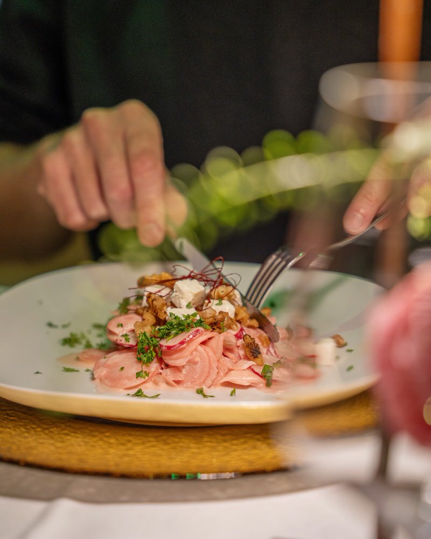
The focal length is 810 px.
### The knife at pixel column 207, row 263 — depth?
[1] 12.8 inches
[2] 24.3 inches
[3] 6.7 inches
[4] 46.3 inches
2

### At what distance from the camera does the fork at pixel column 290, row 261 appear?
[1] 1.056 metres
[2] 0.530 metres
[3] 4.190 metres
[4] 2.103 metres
2

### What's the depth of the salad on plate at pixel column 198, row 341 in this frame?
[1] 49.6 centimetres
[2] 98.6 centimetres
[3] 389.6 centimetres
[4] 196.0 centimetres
1

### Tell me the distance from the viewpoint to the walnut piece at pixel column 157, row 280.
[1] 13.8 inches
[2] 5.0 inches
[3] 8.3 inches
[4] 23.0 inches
4

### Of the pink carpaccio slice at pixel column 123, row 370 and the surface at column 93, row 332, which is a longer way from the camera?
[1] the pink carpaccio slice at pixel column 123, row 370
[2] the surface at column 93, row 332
2

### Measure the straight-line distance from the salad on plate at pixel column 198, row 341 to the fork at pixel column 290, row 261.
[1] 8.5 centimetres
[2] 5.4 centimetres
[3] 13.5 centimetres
1

